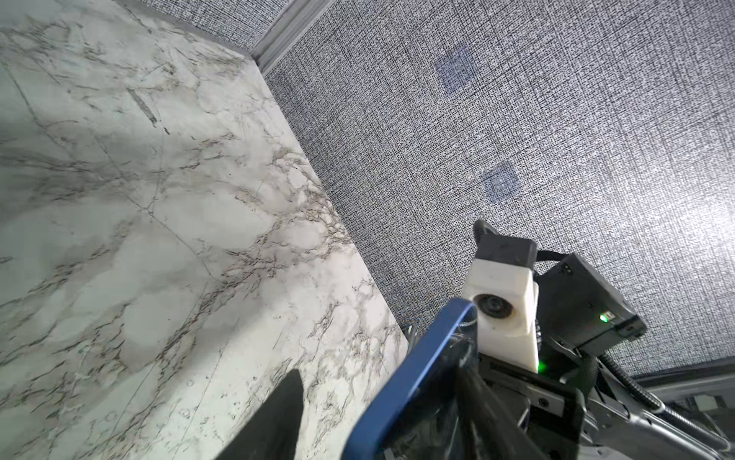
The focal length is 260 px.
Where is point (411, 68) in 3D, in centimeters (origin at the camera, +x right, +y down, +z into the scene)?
(6.9, -32.5, 53.3)

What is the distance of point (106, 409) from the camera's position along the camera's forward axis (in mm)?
187

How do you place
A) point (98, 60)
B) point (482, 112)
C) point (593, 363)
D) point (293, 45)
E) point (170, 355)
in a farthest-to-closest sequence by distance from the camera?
point (293, 45)
point (482, 112)
point (98, 60)
point (170, 355)
point (593, 363)

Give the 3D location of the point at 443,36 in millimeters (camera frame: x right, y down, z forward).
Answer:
(128, -364, 502)

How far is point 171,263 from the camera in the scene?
0.860 ft

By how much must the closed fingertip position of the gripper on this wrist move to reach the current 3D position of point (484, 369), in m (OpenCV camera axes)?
(0.069, 0.029, 0.071)

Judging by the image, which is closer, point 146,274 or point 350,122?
point 146,274

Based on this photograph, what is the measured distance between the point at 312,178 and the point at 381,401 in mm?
538

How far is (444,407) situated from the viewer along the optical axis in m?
0.085

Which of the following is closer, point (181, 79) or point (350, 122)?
point (181, 79)

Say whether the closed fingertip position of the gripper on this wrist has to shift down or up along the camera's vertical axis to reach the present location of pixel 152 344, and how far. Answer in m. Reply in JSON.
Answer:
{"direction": "down", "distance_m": 0.037}

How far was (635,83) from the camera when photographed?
439 mm

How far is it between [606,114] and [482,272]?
530 millimetres

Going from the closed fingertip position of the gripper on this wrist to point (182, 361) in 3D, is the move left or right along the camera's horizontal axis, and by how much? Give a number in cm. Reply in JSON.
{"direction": "left", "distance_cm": 18.0}

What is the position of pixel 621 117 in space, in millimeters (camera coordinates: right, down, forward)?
(433, -198, 457)

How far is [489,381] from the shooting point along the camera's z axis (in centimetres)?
15.9

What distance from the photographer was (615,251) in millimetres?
516

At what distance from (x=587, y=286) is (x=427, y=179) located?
1.394 ft

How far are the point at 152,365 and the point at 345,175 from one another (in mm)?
499

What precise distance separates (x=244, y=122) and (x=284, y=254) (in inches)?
9.16

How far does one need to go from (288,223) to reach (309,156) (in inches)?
10.90

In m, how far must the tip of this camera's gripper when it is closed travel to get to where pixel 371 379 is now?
0.411

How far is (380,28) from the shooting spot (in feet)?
1.740

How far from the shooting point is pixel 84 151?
0.793 ft

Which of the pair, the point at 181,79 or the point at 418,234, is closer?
the point at 181,79

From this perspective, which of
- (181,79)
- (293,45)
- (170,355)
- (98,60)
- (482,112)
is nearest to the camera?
(170,355)

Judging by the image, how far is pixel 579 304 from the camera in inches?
7.64
